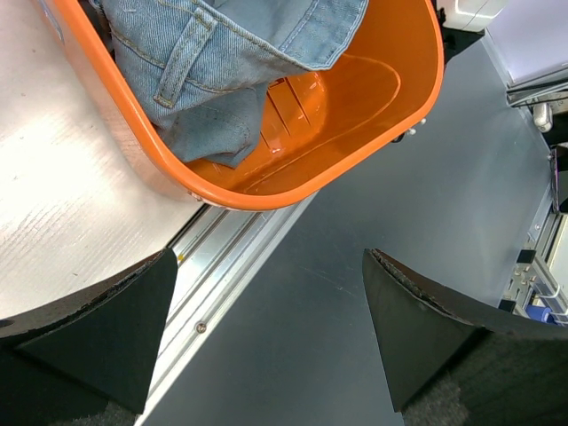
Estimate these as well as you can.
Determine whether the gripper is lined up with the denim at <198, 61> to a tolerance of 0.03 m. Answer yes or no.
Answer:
no
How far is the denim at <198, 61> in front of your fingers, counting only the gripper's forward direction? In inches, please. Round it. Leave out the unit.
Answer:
4
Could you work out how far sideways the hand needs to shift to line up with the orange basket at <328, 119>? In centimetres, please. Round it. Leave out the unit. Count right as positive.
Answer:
6
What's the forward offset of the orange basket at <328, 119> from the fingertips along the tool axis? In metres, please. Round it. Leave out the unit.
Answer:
0.27
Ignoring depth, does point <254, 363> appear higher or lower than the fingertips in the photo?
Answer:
lower
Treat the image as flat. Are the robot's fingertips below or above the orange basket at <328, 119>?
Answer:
below
